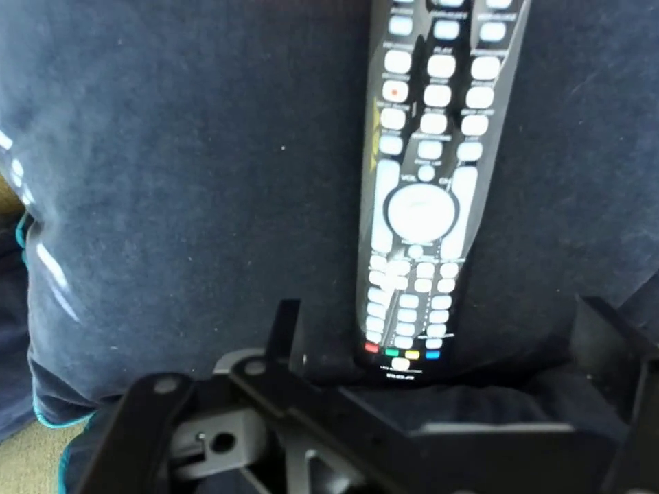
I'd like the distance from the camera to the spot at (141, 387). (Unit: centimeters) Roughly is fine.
The spot at (141, 387) is at a depth of 11 centimeters.
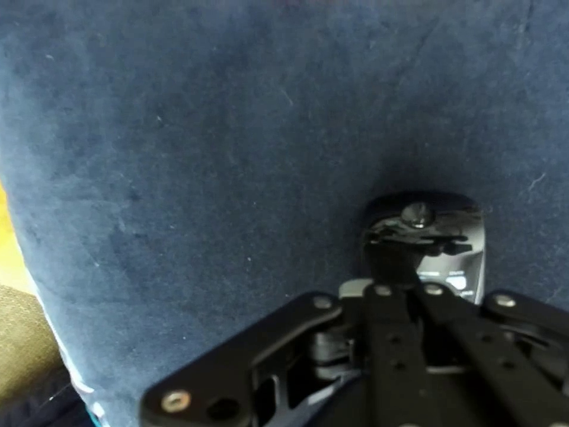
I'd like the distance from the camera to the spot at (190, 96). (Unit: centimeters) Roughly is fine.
The spot at (190, 96) is at a depth of 17 centimeters.
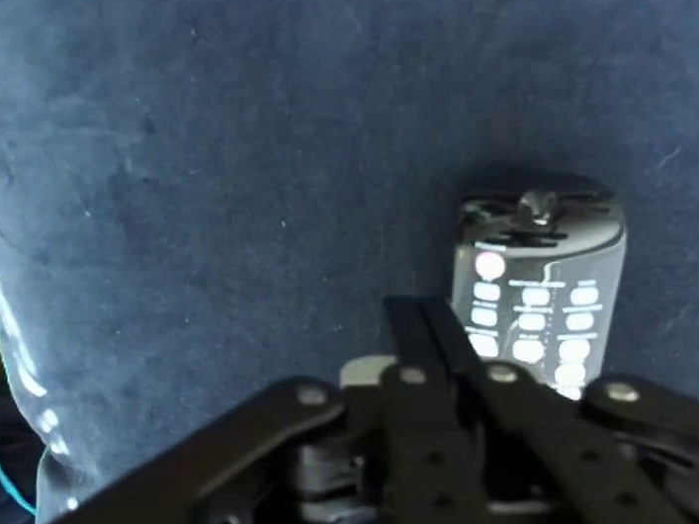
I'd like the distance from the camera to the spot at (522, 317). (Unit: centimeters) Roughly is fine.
The spot at (522, 317) is at a depth of 23 centimeters.
